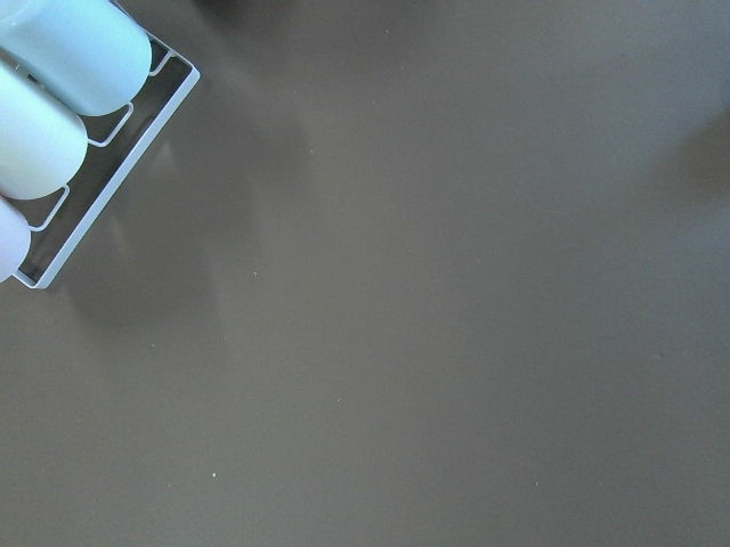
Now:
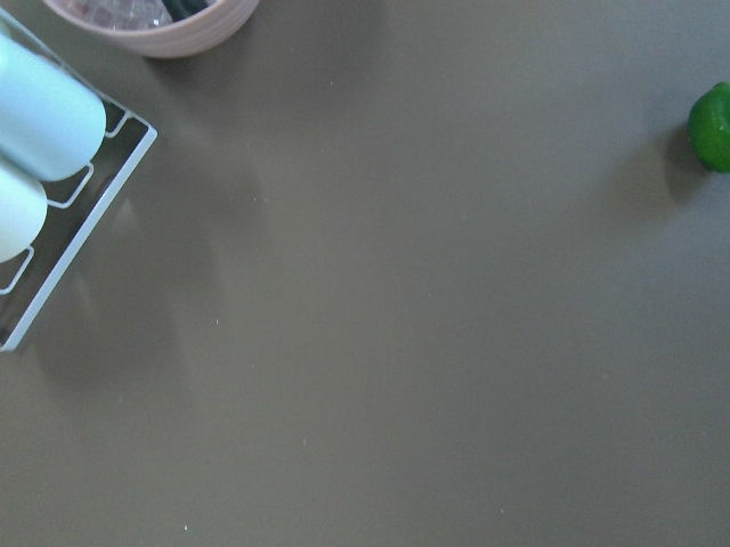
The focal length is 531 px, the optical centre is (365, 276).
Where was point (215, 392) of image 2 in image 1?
[247, 346]
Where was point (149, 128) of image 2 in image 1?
[192, 68]
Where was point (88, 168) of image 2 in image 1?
[128, 107]
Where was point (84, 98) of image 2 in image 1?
[132, 33]
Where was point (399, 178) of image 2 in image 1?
[451, 137]
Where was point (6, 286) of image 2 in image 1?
[40, 224]
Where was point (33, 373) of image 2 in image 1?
[66, 313]
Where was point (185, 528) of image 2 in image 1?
[213, 474]
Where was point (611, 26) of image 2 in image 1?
out of view
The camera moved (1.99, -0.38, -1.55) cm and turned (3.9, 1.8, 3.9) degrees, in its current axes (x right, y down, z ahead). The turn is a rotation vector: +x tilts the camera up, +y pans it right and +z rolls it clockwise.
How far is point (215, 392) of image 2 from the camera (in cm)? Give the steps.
Same point in image 1: (247, 346)
Lens distortion: small
Corrected for the turn = (247, 346) rotated by (-3.9, -1.8, -3.9) degrees = (234, 392)
Shift in x = 234 − 215 = 19 px
Pixels from centre = 234 − 365 = -131 px
Depth = (focal length × move right − pixels from centre × move ahead) ÷ shift = (531 × 1.99 − (-131) × (-1.55)) ÷ 19 = (1056.69 − 203.05) ÷ 19 = 853.64 ÷ 19 = 44.9 cm
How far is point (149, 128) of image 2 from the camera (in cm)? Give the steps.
Same point in image 1: (192, 68)
Lens distortion: small
Corrected for the turn = (192, 68) rotated by (-3.9, -1.8, -3.9) degrees = (165, 119)
Shift in x = 165 − 149 = 16 px
Pixels from centre = 165 − 365 = -200 px
Depth = (focal length × move right − pixels from centre × move ahead) ÷ shift = (531 × 1.99 − (-200) × (-1.55)) ÷ 16 = (1056.69 − 310) ÷ 16 = 746.69 ÷ 16 = 46.7 cm
